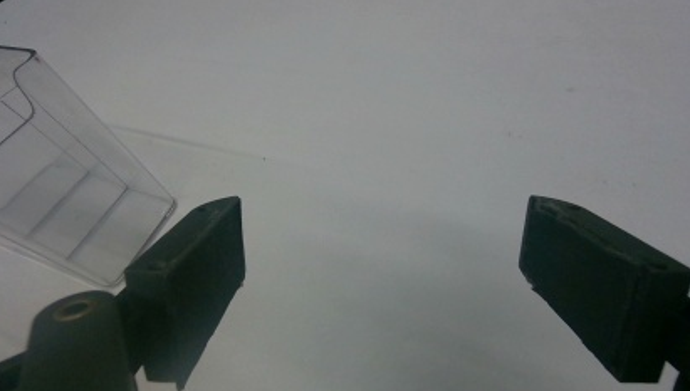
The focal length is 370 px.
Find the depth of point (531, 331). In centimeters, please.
14.4 centimeters.
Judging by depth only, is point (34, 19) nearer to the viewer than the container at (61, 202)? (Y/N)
N
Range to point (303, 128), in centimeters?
Close to 23.7 centimeters.
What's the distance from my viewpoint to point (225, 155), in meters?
0.236 meters.
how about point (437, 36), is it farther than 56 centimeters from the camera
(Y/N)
N
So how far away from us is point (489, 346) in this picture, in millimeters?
144 millimeters.
